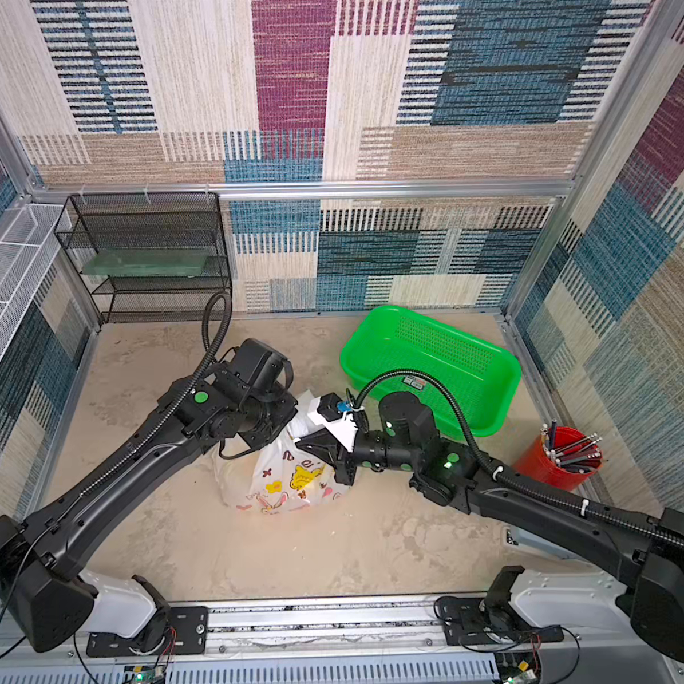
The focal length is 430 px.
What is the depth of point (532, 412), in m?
1.037
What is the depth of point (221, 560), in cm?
82.7
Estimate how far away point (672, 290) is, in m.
0.747
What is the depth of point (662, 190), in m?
0.759
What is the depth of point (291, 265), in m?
1.153
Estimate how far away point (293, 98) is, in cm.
82.7
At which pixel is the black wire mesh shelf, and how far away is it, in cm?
(147, 256), 109.1 cm
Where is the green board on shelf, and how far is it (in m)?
(126, 262), 1.001 m
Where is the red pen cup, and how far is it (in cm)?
(565, 456), 83.8 cm
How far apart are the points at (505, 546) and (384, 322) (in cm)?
56.2
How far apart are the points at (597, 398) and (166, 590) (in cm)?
96.4
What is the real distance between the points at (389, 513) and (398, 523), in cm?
2.5
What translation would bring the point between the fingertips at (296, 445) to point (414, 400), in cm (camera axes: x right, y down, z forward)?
16.0, -8.7, -12.9
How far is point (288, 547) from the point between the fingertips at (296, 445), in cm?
25.0
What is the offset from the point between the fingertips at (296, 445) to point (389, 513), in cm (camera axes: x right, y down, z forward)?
19.1, 16.8, 15.0
